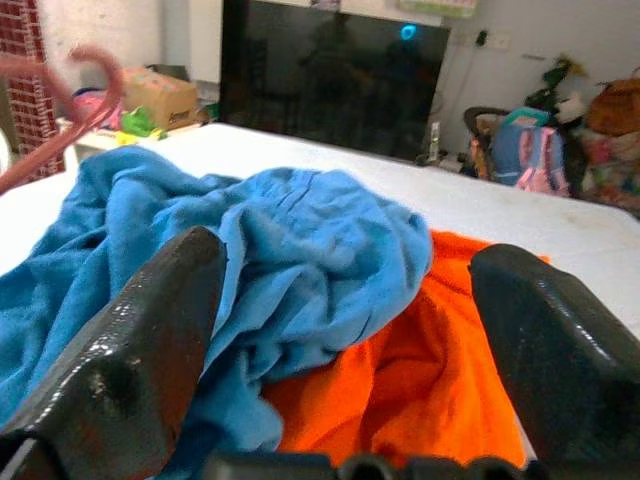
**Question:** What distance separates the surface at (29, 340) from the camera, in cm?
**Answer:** 14.9 centimeters from the camera.

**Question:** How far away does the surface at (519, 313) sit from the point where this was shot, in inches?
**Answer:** That's 3.2 inches.

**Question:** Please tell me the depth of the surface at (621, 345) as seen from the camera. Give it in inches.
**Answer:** Approximately 2.5 inches.

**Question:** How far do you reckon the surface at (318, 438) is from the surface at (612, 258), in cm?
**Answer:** The distance is about 48.3 centimeters.

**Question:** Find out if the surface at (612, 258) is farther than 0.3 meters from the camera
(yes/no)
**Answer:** yes

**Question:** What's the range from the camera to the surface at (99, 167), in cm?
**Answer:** Roughly 21.6 centimeters from the viewpoint.

